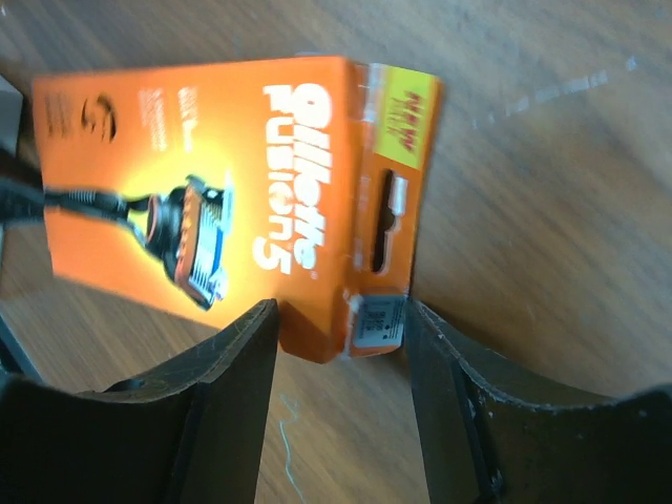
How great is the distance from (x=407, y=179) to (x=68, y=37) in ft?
0.683

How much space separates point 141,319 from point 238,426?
0.542 feet

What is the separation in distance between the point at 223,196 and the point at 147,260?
0.183 feet

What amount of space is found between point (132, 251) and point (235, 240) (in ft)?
0.207

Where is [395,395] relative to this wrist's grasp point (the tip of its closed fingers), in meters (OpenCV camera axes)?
(0.022, 0.036, 0.014)

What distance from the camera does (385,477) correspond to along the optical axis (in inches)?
6.77

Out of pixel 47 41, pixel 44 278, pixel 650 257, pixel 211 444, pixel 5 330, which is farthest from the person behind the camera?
pixel 5 330

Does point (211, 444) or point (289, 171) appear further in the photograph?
point (289, 171)

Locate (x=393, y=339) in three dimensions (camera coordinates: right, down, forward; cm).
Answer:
(1.8, 3.0, 15.2)

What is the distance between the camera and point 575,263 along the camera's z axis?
12.5 cm

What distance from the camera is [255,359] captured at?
11.0 centimetres

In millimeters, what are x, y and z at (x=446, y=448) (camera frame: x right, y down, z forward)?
(22, 42, 90)

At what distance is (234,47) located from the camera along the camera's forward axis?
16.9cm

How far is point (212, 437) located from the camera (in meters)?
0.076

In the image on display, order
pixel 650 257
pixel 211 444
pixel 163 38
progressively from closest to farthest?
1. pixel 211 444
2. pixel 650 257
3. pixel 163 38

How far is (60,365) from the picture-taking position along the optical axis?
0.935 ft

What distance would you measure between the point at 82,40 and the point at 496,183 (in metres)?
0.222

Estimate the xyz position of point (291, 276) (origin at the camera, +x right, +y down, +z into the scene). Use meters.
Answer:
(-0.018, 0.006, 0.143)

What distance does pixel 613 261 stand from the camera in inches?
4.73

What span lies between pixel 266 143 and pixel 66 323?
0.727ft

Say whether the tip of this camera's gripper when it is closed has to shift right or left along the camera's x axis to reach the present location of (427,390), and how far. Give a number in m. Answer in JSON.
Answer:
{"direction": "right", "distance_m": 0.023}

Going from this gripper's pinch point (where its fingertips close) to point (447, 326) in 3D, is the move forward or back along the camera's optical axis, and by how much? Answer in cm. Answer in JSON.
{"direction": "back", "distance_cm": 3.6}

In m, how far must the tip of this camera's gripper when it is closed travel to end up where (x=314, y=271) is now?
0.020

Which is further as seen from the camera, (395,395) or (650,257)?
(395,395)

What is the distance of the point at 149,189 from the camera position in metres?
0.171

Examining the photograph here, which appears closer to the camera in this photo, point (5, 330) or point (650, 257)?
point (650, 257)

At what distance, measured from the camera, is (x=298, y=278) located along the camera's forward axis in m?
0.141
